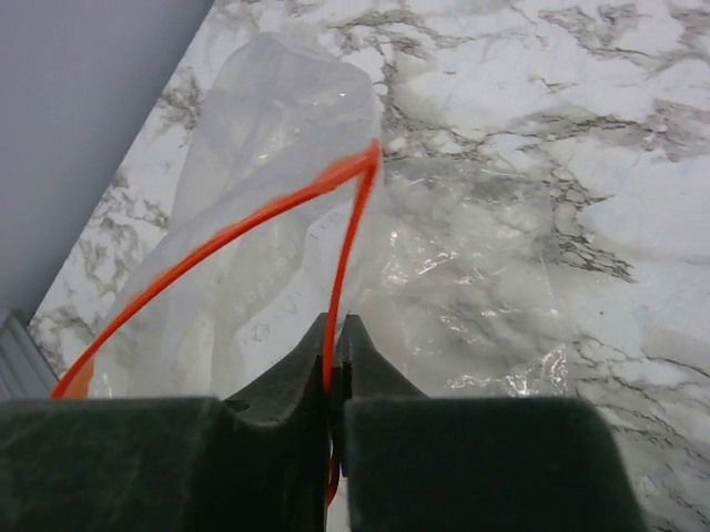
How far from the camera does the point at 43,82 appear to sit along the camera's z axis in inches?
18.85

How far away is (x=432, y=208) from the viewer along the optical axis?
0.337 m

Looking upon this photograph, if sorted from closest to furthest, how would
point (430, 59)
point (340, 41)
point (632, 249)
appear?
point (632, 249), point (430, 59), point (340, 41)

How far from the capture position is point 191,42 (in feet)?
1.762

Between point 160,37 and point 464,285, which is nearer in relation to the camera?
point 464,285

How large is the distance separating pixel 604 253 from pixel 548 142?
0.293 feet

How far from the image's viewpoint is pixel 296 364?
9.7 centimetres

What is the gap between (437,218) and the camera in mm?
334

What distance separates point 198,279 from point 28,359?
0.330 m

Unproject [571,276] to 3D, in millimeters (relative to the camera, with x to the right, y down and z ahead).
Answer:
(139, 5, 282)

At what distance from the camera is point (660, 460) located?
9.41 inches

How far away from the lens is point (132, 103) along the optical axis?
55.6 cm

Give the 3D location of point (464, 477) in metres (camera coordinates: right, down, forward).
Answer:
(0.008, 0.015, 0.031)

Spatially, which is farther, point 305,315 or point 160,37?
point 160,37

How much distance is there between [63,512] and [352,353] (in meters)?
0.077

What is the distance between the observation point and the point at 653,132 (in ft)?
0.918

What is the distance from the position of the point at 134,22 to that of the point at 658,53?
539mm
